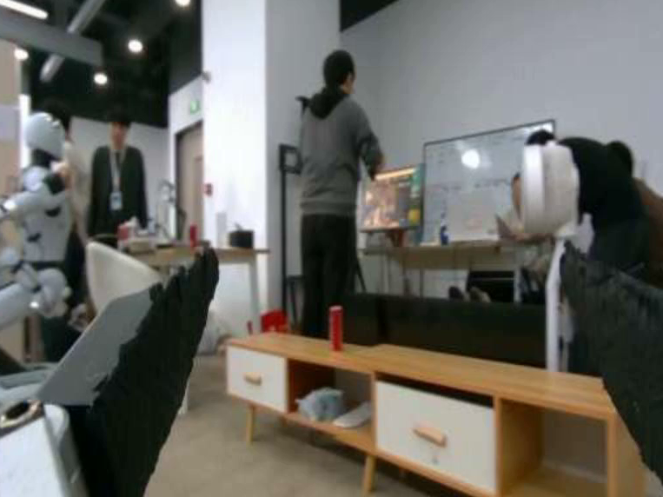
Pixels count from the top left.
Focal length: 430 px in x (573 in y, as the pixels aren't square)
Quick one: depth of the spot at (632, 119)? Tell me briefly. Maybe 3.36 meters.
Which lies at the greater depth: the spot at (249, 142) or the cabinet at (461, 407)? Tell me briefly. The spot at (249, 142) is farther.
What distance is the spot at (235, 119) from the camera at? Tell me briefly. 4.22 meters from the camera.
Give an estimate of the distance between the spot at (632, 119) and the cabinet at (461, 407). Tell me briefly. About 3.25 meters.
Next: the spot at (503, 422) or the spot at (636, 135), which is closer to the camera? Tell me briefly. Closer: the spot at (503, 422)
